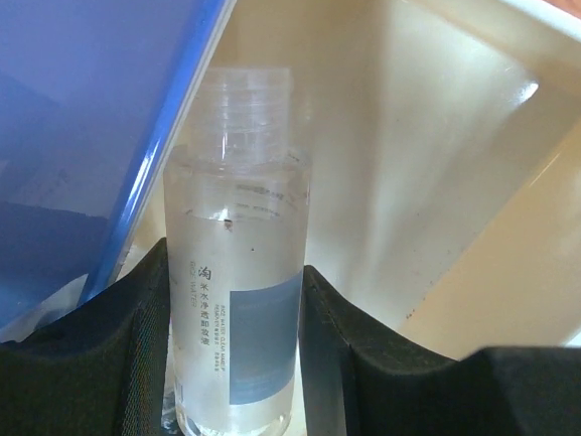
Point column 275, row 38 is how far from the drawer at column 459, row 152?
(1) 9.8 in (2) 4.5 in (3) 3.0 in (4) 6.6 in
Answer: (3)
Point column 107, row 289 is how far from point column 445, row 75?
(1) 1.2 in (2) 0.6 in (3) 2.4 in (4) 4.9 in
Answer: (4)
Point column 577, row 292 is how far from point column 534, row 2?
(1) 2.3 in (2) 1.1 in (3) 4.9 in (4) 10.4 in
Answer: (1)
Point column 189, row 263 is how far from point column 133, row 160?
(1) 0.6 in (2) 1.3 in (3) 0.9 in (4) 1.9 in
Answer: (2)
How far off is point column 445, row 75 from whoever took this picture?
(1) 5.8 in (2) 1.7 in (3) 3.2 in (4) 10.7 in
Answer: (1)
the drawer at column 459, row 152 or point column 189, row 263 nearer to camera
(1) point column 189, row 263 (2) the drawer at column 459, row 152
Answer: (1)
